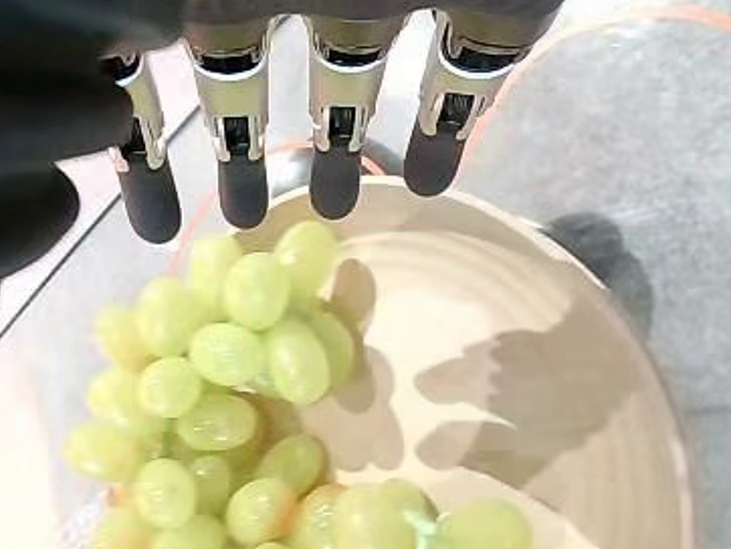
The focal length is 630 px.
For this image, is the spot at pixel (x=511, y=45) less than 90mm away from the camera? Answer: No.
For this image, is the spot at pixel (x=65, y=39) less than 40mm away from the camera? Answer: No.
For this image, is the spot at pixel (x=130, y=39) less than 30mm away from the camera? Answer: No.
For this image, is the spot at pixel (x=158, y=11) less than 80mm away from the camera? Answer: Yes.
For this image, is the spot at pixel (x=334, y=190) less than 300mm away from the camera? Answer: Yes.
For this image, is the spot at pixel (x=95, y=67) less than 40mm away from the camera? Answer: No.
